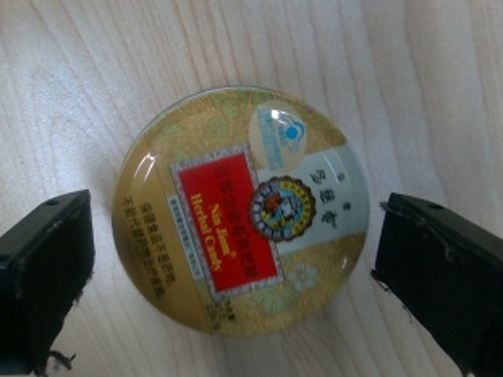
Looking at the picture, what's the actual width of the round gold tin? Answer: 6.9cm
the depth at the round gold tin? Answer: 9.5cm
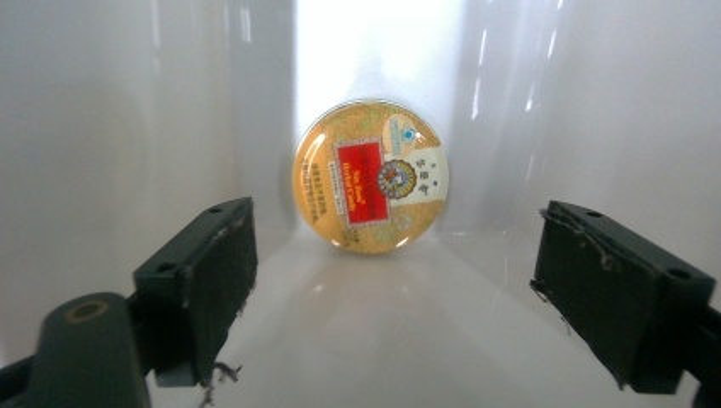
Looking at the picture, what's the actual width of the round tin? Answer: 6.8cm
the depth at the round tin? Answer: 16.2cm
